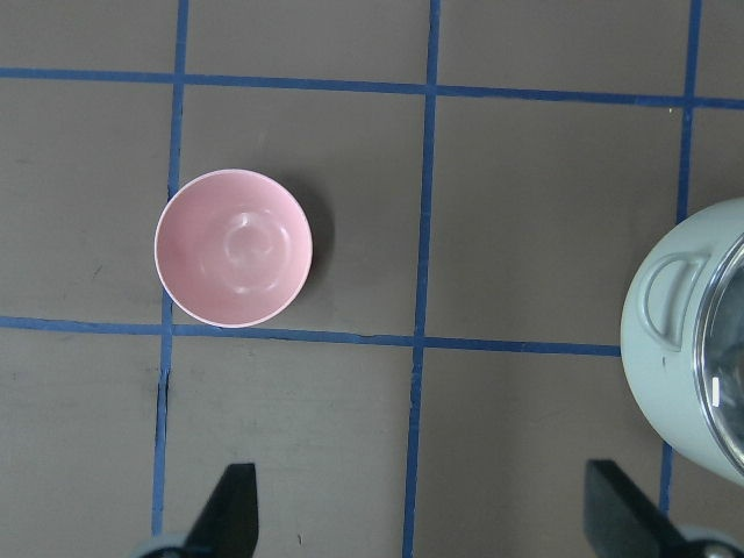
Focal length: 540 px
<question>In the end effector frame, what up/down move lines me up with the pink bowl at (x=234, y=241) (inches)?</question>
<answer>I'd say 2.3 inches up.</answer>
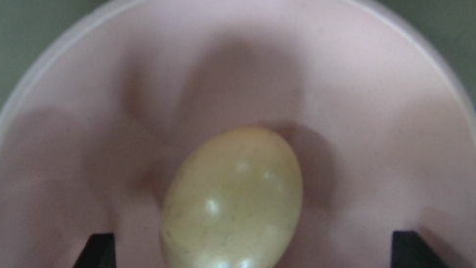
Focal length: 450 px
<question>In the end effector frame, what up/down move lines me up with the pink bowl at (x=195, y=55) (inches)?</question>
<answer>I'd say 2.6 inches up.</answer>
